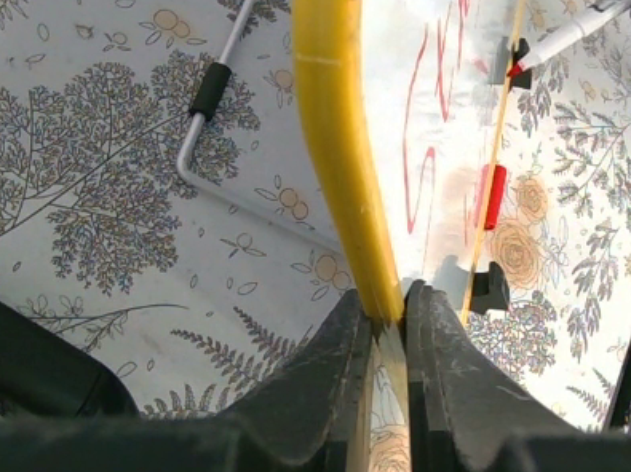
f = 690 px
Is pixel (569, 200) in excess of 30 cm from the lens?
yes

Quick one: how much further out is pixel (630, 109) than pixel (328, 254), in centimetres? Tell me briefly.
Looks like 16.9 cm.

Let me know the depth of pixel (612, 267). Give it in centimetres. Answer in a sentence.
It's about 43.2 cm away.

